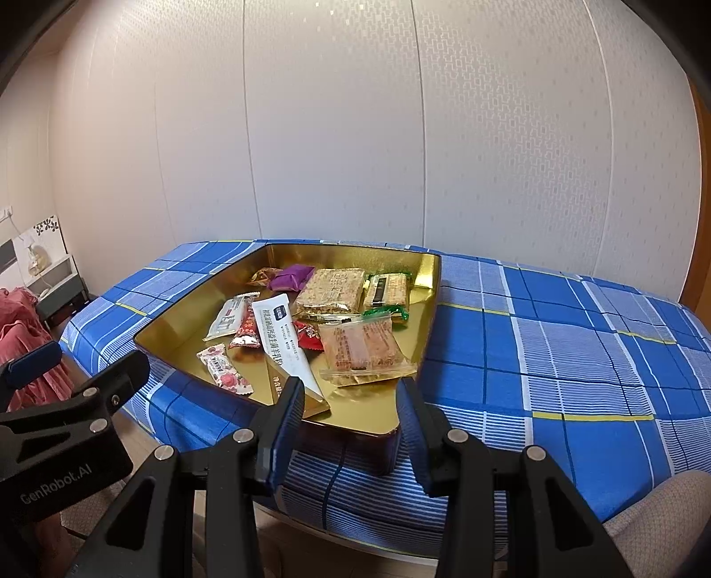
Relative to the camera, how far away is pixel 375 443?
0.132 m

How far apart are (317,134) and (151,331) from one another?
471 millimetres

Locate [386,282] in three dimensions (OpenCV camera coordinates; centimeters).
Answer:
(4.7, -3.1, 33.4)

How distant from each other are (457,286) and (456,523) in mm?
362

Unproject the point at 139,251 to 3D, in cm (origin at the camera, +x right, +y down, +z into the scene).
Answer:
(-88.4, -23.5, 87.9)

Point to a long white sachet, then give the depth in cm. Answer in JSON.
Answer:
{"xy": [284, 338], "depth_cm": 25.6}

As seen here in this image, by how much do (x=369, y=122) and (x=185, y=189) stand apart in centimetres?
56.4

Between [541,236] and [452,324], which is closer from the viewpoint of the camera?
[452,324]

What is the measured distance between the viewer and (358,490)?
14.7 cm

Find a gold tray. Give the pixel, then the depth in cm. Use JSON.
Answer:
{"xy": [186, 320], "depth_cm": 28.9}

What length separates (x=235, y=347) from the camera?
0.925ft

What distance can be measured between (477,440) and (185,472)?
9.0cm

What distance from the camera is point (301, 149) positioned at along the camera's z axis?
497mm

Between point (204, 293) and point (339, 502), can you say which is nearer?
point (339, 502)

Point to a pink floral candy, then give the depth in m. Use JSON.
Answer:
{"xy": [222, 369], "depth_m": 0.225}

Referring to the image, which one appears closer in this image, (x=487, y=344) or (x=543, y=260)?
(x=487, y=344)

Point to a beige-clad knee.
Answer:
(657,520)

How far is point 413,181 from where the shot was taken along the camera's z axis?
46.6cm

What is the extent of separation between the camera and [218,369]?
0.225 metres

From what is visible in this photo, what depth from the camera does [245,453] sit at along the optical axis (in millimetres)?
69

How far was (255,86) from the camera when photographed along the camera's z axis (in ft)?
1.435

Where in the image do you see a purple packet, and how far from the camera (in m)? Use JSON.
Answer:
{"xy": [291, 278], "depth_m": 0.359}
